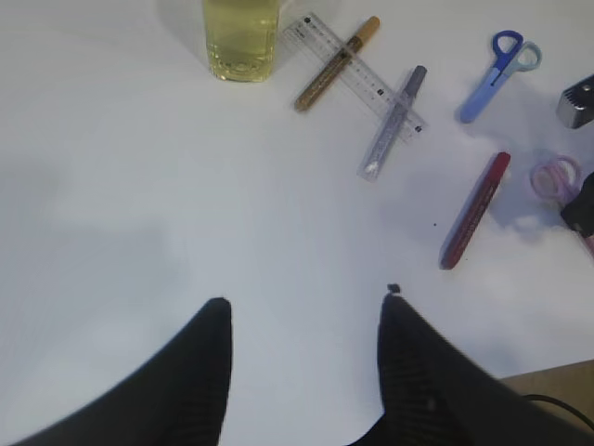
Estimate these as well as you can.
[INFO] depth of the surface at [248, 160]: 16.2 inches.
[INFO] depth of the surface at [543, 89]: 18.6 inches.
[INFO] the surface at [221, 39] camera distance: 14.7 inches.
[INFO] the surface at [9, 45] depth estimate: 16.2 inches.
